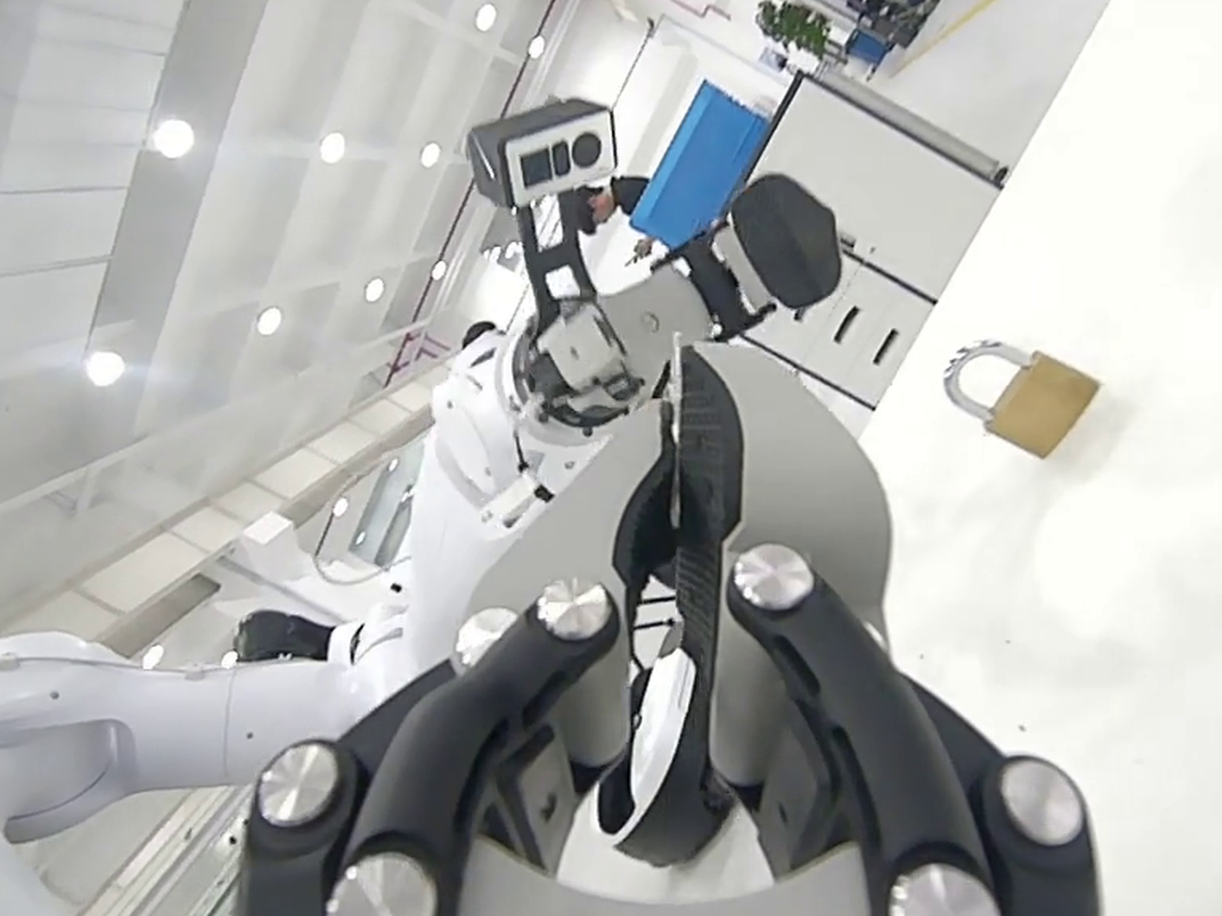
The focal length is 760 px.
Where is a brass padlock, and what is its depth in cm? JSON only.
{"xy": [1045, 399], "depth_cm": 35.0}
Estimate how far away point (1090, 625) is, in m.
0.278
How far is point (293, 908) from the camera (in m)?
0.062
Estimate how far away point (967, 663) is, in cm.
34.1
